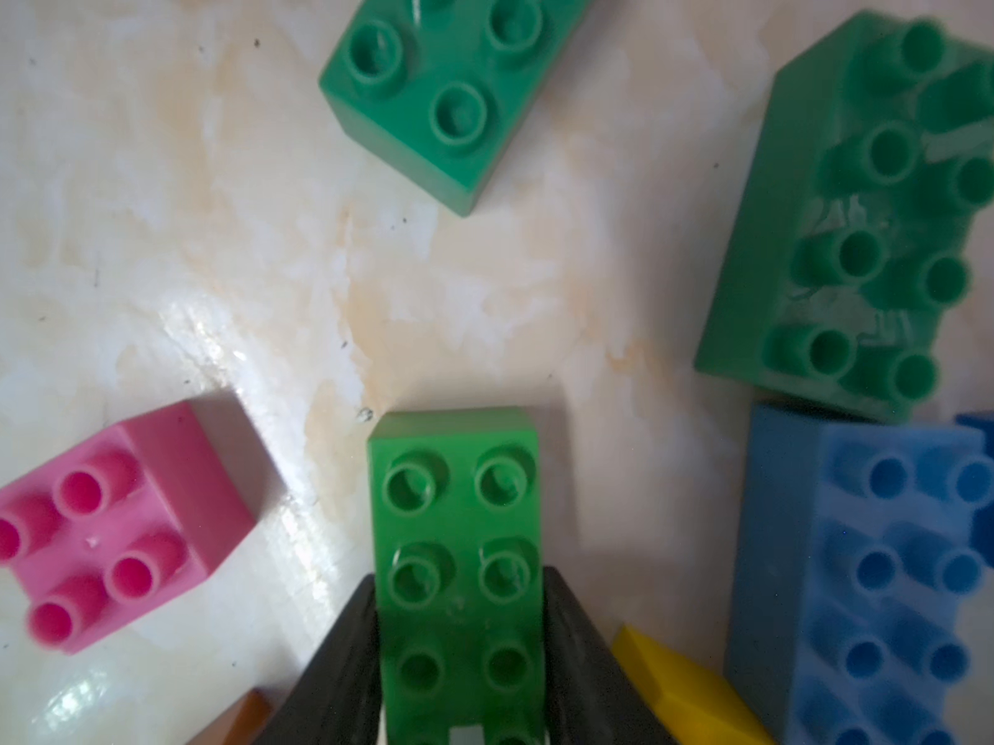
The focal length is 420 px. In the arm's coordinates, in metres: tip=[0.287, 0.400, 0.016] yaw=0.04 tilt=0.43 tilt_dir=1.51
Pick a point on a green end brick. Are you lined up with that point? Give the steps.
Green end brick: at (875, 177)
Going straight down, the gripper lands at: (465, 600)
Error right in the image ≈ 0.068 m
Error up in the image ≈ 0.081 m
Image right, in the arm's axes = (cos(yaw), sin(yaw)) = (cos(0.04), sin(0.04)) = (0.999, 0.040)
Image up, in the arm's axes = (-sin(yaw), cos(yaw)) = (-0.040, 0.999)
Move = error right × image right + error up × image up = 0.068 × (0.999, 0.040) + 0.081 × (-0.040, 0.999) = (0.065, 0.084) m
Goal = tip + move = (0.287, 0.400) + (0.065, 0.084) = (0.352, 0.484) m
Length of the move = √(0.065² + 0.084²) = 0.106 m
Lined up (within 0.02 m)? 0.106 ≥ 0.02, so no
